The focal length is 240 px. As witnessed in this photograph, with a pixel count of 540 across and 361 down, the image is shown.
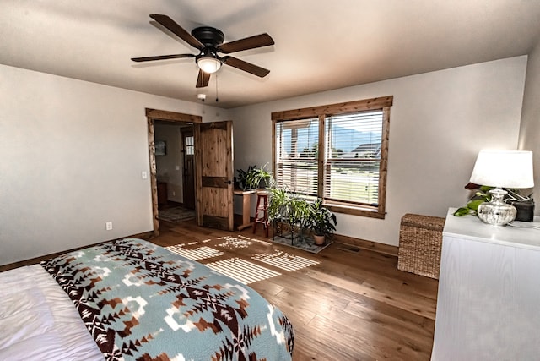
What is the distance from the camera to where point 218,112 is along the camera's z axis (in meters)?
5.36

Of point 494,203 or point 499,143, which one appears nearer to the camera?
point 494,203

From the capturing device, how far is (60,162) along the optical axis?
332 centimetres

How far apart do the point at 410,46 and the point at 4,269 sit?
17.1 ft

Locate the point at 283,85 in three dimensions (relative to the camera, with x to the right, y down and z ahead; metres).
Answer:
(0.21, -1.45, 3.65)

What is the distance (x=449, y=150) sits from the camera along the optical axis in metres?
3.04

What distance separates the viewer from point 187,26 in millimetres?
2006

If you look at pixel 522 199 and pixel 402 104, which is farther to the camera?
pixel 402 104

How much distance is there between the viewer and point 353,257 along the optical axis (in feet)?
11.2

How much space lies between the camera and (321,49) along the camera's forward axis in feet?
7.93

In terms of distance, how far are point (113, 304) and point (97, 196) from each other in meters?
3.20

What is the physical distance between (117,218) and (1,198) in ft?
4.37

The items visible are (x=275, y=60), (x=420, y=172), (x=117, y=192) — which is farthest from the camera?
(x=117, y=192)

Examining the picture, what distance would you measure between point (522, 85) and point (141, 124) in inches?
204

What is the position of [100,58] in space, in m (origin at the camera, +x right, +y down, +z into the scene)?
(-1.89, -1.35, 2.66)

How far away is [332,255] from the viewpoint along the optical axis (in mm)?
3467

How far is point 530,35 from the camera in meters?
2.14

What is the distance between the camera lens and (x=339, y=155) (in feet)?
13.0

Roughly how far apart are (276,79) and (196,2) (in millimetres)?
1770

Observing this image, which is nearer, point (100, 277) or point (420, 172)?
point (100, 277)

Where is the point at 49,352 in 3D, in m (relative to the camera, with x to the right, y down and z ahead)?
(-0.83, 0.65, 0.90)

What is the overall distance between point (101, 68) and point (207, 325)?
332 centimetres

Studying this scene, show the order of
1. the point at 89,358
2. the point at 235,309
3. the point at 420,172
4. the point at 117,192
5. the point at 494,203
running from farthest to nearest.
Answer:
the point at 117,192 > the point at 420,172 > the point at 494,203 > the point at 235,309 > the point at 89,358
